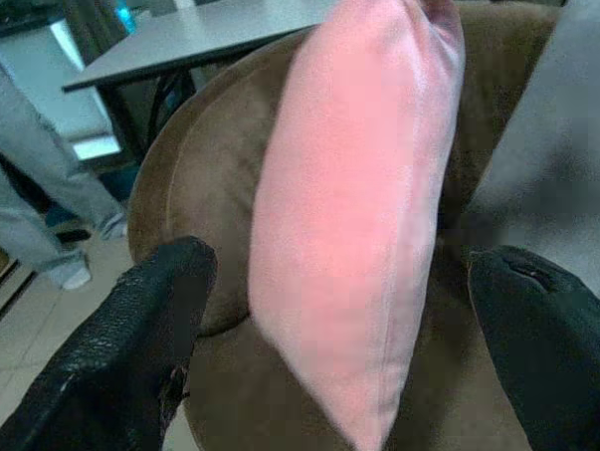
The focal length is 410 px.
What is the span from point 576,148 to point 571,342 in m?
0.460

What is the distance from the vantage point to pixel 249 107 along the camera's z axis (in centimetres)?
68.5

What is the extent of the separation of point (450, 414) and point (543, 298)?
0.480m

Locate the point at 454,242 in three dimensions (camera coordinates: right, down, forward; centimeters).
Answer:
(24.5, 2.7, 63.4)

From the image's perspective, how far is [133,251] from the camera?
0.601 m

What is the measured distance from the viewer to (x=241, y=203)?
2.184 ft

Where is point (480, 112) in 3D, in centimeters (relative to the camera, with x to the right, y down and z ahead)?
(28.9, -18.1, 64.0)

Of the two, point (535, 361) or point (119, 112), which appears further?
point (119, 112)

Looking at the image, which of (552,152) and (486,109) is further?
(486,109)

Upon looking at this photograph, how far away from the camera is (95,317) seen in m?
0.066

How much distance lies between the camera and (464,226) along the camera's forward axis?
608 millimetres

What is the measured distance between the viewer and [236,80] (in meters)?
0.702

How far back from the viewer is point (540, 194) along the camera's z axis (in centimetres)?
47.2

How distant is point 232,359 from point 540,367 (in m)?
0.604

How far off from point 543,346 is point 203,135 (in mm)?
634

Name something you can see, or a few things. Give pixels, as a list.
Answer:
- pink pillow (361, 209)

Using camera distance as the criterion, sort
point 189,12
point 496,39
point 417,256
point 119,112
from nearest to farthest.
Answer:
point 417,256 → point 496,39 → point 119,112 → point 189,12

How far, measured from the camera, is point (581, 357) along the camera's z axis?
0.065 m
